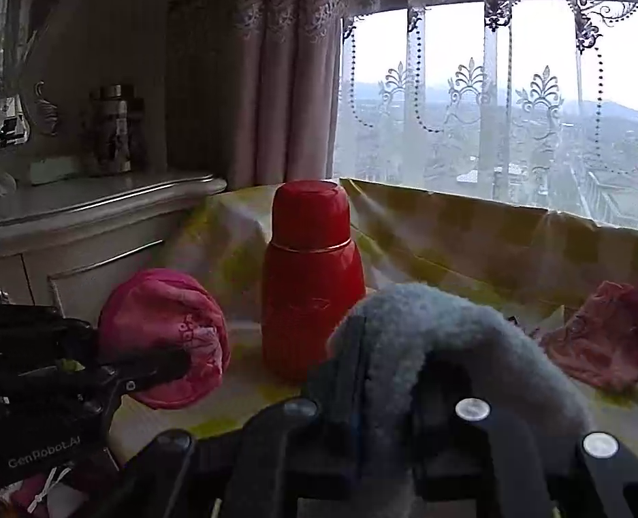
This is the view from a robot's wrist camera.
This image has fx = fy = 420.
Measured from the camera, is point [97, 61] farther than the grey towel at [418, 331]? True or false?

true

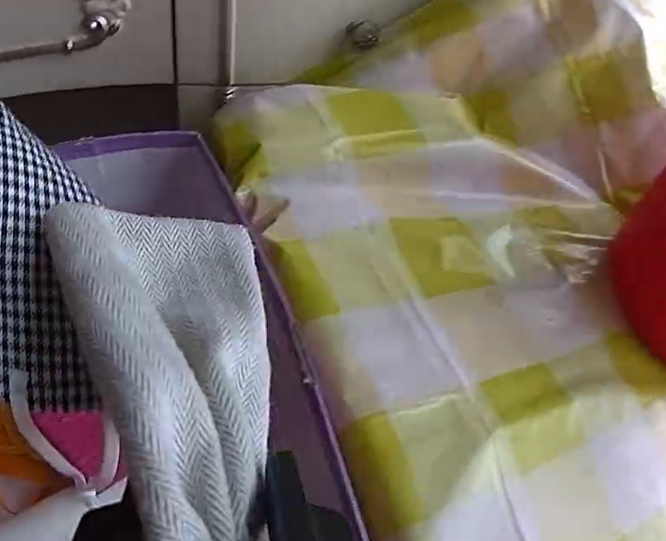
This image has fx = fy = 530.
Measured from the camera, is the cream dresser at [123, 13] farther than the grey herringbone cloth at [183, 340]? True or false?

true

